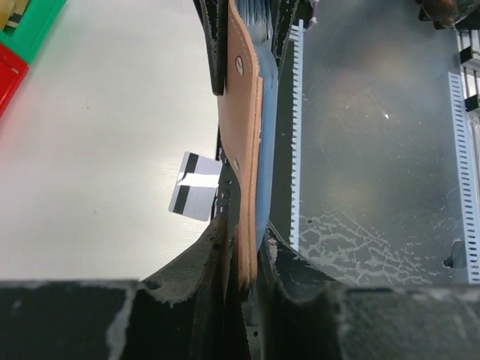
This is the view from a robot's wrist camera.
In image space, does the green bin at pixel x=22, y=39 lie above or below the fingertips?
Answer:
above
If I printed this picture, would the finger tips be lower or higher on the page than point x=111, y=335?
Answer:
higher
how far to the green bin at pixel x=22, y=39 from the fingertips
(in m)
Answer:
0.375
